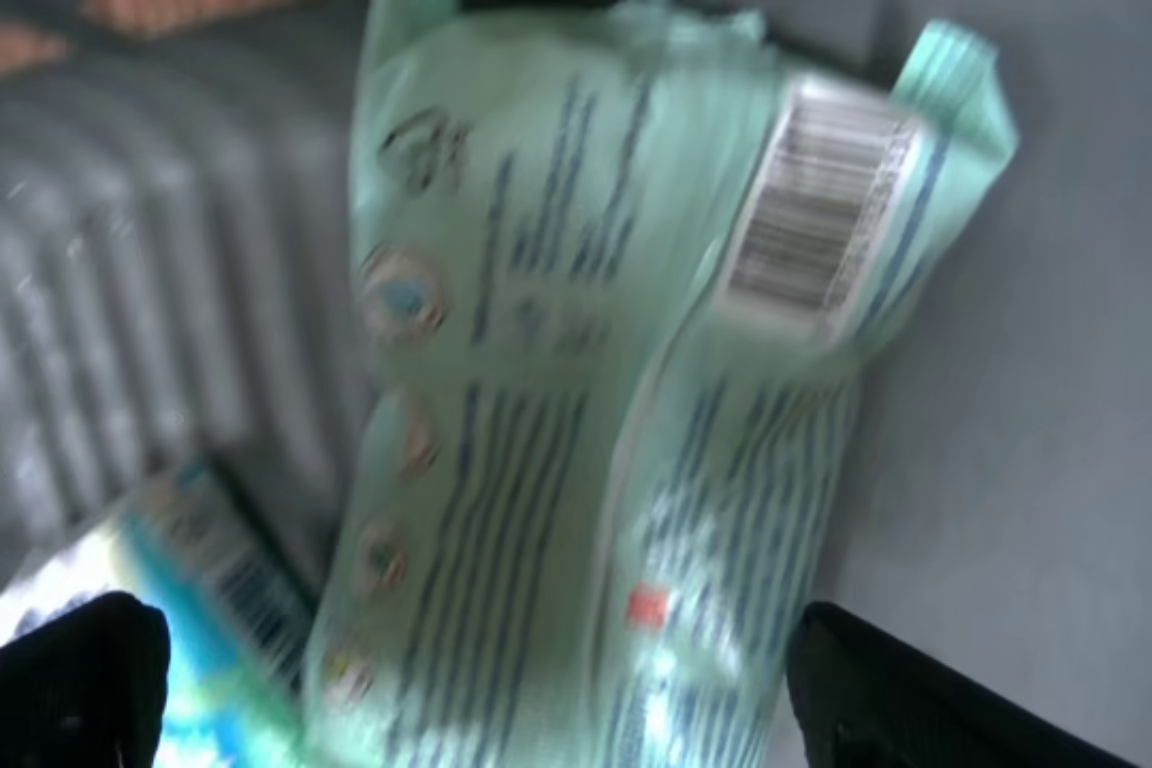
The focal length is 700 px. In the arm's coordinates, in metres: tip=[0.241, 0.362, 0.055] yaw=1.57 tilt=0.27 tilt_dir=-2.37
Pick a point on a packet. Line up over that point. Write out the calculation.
Packet: pixel (662, 212)
Going straight down, the gripper lands at: (472, 631)
Gap right in the picture ≈ 0.021 m
Gap up in the picture ≈ 0.057 m
Picture right, in the arm's axes = (cos(yaw), sin(yaw)) = (cos(1.57), sin(1.57)) = (0.001, 1.000)
Picture up, in the arm's axes = (-sin(yaw), cos(yaw)) = (-1.000, 0.001)
Move = gap right × picture right + gap up × picture up = 0.021 × (0.001, 1.000) + 0.057 × (-1.000, 0.001) = (-0.057, 0.021) m
New position = tip + move = (0.241, 0.362) + (-0.057, 0.021) = (0.184, 0.383) m
Distance to move = √((-0.057)² + 0.021²) = 0.061 m
Lined up before moving (within 0.02 m)? 0.061 ≥ 0.02, so no
